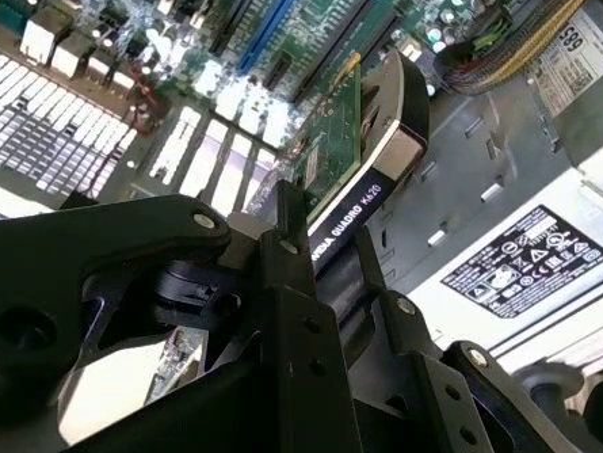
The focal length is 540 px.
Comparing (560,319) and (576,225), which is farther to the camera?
(560,319)

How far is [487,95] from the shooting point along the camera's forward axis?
31.7cm

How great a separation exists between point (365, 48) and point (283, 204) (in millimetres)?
243

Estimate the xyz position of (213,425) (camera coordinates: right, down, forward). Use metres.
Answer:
(-0.012, 0.027, 0.072)

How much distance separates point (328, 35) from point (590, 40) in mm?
151

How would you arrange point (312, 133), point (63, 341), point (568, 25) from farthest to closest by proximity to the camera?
point (568, 25)
point (312, 133)
point (63, 341)

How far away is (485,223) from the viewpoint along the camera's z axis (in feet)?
0.85

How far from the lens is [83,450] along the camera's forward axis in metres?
0.06

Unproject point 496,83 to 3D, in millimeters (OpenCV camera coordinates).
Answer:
(98, -71, 271)

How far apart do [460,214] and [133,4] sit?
0.793 feet

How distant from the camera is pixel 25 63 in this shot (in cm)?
33.9

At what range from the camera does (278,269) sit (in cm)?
10.7

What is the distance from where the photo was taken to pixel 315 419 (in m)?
0.07

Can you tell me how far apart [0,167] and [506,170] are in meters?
0.26

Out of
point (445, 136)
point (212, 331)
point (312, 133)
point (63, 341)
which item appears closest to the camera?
point (63, 341)

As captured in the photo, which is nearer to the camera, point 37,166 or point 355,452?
point 355,452

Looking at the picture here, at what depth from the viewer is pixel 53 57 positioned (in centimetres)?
34.4

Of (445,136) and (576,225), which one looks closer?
(576,225)

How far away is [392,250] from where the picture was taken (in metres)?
0.33

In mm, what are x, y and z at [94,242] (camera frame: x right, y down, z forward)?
(-33, 3, 85)

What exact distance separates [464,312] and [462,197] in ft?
0.20

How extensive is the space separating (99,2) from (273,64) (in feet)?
0.39

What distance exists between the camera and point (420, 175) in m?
0.34
